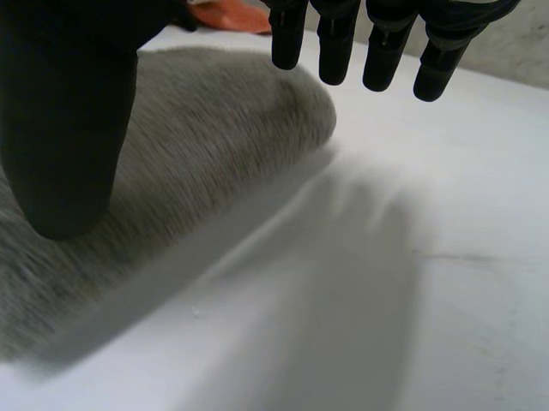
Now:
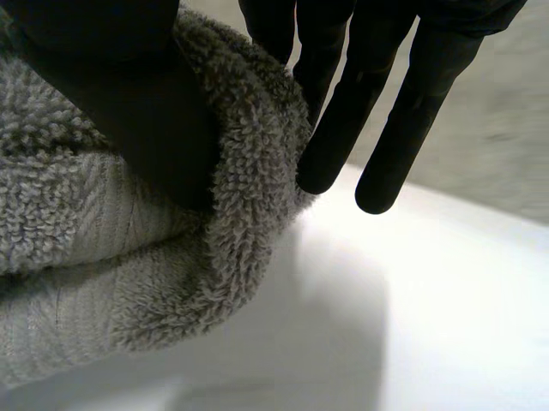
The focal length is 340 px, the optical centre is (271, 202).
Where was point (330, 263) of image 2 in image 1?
[516, 177]
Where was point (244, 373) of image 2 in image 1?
[464, 249]
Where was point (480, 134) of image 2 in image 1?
out of view
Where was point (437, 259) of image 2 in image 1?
out of view
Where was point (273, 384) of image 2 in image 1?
[489, 259]
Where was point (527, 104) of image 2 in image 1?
out of view
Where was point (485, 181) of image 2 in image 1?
out of view
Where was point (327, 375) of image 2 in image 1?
[533, 260]
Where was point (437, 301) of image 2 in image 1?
out of view
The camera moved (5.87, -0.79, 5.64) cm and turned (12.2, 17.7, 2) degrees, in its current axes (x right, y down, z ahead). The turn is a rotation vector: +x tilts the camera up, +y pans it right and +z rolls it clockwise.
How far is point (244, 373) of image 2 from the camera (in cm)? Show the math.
In image 1: (464, 249)
Lens distortion: small
Without the rotation = (464, 249) rotated by (-12.2, -17.7, -2) degrees = (351, 312)
Shift in x = 351 − 244 = 107 px
Pixels from centre = 351 − 271 = 80 px
Depth = (focal length × move right − pixels from centre × move ahead) ÷ shift = (340 × 5.87 − 80 × 5.64) ÷ 107 = (1995.8 − 451.2) ÷ 107 = 1544.6 ÷ 107 = 14.4 cm
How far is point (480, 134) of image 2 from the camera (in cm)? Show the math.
In image 1: out of view, so can't triangulate
Depth ≈ 52.0 cm
